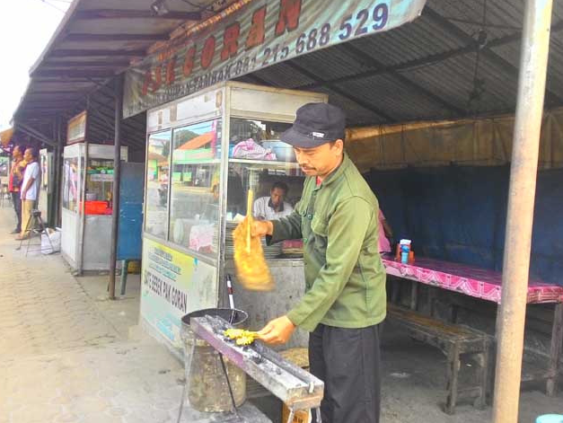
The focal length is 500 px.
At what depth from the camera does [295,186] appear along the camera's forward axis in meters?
4.12

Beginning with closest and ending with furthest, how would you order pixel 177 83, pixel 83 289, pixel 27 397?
1. pixel 27 397
2. pixel 177 83
3. pixel 83 289

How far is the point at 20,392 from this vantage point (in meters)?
3.86

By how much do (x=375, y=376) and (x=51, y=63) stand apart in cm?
535

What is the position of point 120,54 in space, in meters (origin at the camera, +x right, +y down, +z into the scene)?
(-1.90, -1.86, 5.87)

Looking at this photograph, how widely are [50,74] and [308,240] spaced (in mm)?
5563

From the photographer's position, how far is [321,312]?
87.8 inches

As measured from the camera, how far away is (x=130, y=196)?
26.2 ft

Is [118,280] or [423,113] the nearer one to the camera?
[423,113]

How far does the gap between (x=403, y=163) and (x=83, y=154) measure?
17.4 feet

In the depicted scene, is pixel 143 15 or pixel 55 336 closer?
pixel 143 15

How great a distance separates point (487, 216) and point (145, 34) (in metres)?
4.12

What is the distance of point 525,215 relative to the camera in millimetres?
1846

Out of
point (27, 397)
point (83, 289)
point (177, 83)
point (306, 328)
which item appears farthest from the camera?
point (83, 289)

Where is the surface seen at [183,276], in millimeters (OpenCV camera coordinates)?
(-875, 577, 4476)

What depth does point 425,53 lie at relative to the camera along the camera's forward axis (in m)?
4.42

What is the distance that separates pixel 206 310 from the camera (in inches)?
137

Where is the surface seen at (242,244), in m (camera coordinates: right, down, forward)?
(-0.22, 0.19, 2.87)

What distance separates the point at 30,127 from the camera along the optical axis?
12.9 m

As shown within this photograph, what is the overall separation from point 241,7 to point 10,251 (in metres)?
9.25

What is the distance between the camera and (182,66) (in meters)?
4.98

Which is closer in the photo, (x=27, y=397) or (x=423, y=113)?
(x=27, y=397)

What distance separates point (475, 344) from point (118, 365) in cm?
308
